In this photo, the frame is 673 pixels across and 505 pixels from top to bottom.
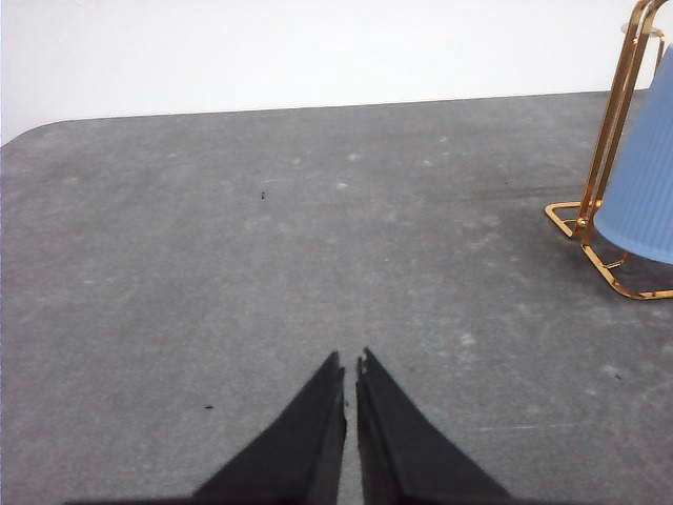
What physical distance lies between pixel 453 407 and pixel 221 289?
0.180 metres

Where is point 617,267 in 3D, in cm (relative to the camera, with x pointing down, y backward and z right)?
(1.1, -34.3, 19.1)

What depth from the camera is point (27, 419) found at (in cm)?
25.1

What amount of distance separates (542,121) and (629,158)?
353 mm

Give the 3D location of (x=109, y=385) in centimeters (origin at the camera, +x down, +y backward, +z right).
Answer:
(7.5, -26.9, -13.4)

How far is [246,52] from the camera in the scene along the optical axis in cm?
65.2

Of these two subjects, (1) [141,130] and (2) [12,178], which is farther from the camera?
(1) [141,130]

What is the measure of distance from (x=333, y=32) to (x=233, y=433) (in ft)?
1.843

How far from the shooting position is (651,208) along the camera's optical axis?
27.3cm

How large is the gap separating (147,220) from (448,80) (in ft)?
1.538

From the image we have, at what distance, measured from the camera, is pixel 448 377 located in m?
0.264

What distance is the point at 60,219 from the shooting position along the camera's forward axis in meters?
0.435

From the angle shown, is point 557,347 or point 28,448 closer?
point 28,448

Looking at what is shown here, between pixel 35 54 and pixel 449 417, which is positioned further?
pixel 35 54

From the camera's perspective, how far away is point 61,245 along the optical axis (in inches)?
15.62

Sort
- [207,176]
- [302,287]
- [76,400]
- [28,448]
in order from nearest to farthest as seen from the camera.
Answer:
[28,448], [76,400], [302,287], [207,176]

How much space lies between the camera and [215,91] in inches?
26.65

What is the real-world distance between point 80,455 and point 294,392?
10.6 cm

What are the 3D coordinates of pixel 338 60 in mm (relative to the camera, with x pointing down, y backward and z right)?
(-265, -665, -17)

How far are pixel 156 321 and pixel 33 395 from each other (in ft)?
0.251

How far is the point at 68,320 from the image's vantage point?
1.041 ft

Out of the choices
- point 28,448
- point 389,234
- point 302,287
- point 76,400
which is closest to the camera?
point 28,448

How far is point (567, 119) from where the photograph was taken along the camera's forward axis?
611mm
